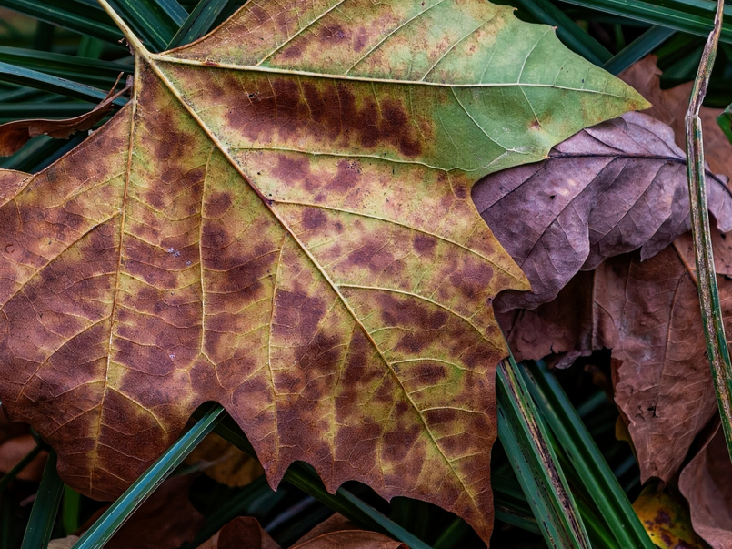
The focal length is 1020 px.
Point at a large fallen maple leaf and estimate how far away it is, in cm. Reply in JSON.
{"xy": [275, 228], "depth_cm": 24.5}
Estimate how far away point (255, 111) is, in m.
0.249
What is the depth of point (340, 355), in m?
0.244
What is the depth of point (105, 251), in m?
0.242
